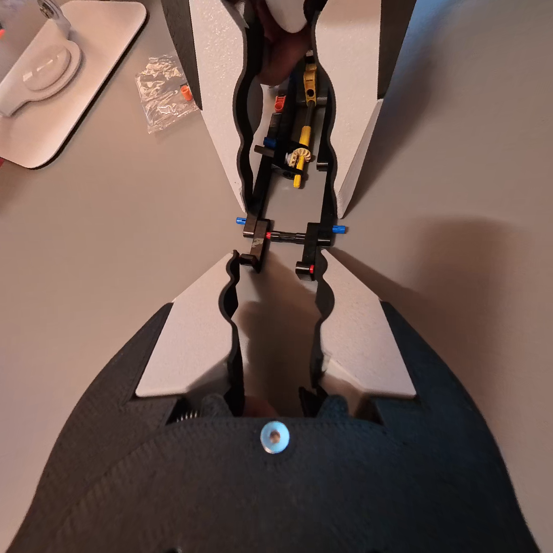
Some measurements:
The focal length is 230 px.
> Which is nearer in depth, pixel (26, 446) or pixel (351, 167)? Reply in plain English.
Pixel (351, 167) is the nearer one.
> I need to know which of pixel (160, 99) and pixel (260, 2) is farther from the camera. Reply in plain English.
Pixel (160, 99) is more distant.
> Which is farther from the spot the photo was taken from, pixel (125, 48) or pixel (467, 273)? Reply in plain English.
Pixel (125, 48) is deeper.
